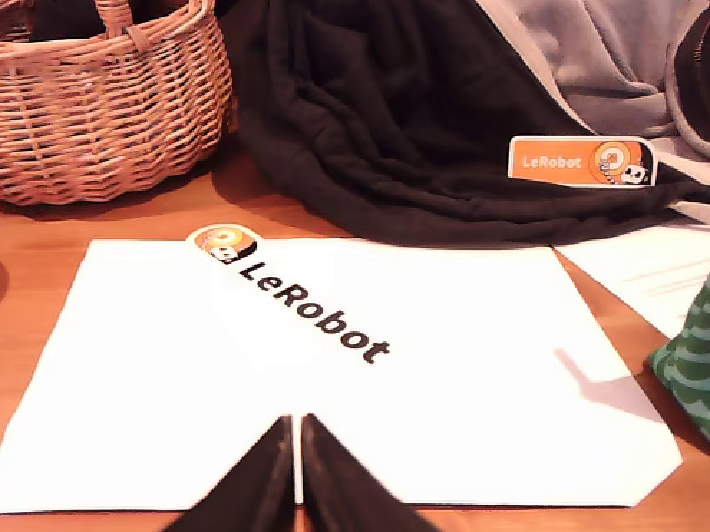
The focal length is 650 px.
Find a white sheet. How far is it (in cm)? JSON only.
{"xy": [322, 372], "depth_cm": 32.6}
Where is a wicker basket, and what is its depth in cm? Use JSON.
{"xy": [72, 85], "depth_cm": 40.5}
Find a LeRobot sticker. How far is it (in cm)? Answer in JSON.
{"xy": [225, 244], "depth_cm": 42.6}
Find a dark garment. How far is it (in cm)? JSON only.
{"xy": [408, 99], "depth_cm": 46.6}
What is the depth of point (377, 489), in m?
0.096
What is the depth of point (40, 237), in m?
0.441
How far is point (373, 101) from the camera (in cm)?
42.5
